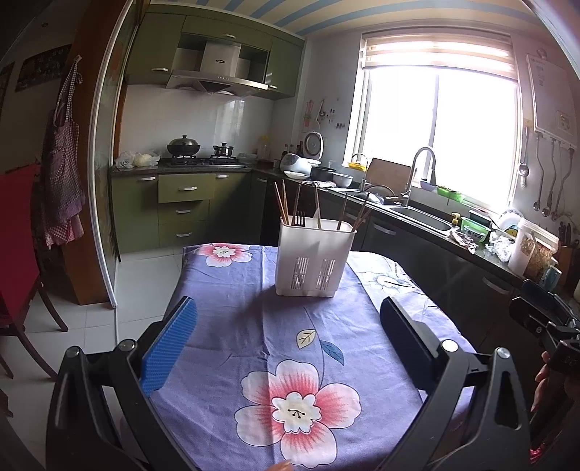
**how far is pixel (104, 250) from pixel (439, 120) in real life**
Around 97.4 inches.

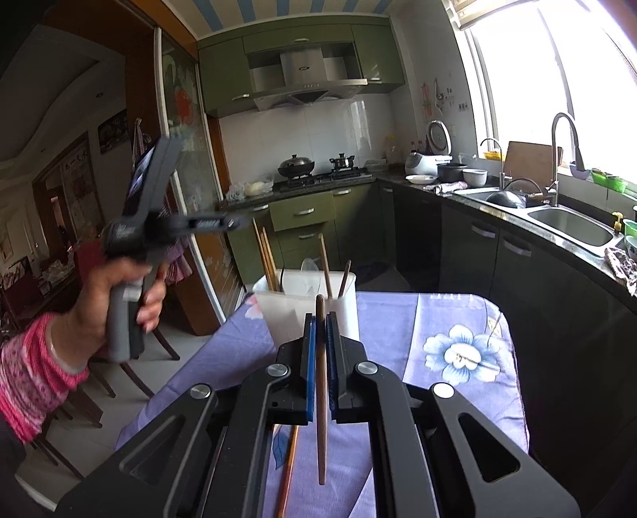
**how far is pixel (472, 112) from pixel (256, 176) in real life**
Around 75.9 inches.

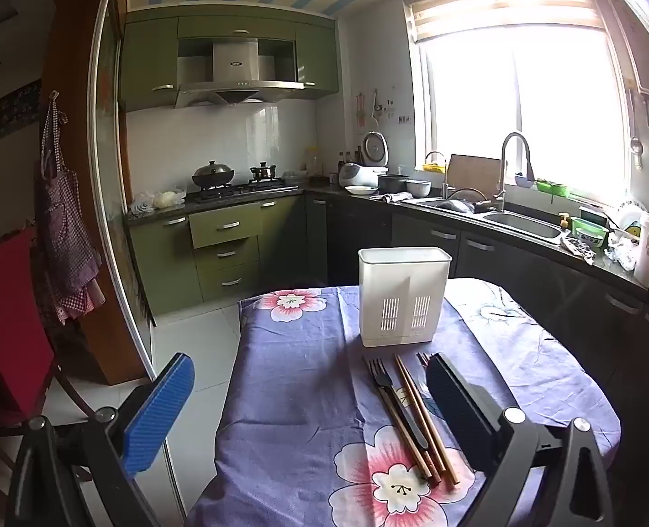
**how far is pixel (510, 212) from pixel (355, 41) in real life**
Around 73.9 inches.

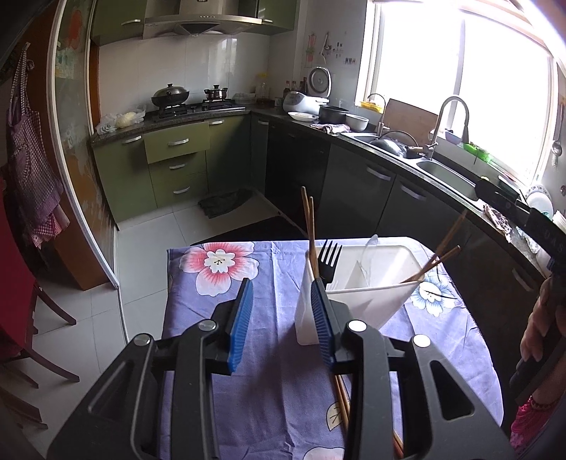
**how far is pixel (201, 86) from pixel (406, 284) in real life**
Around 86.7 inches.

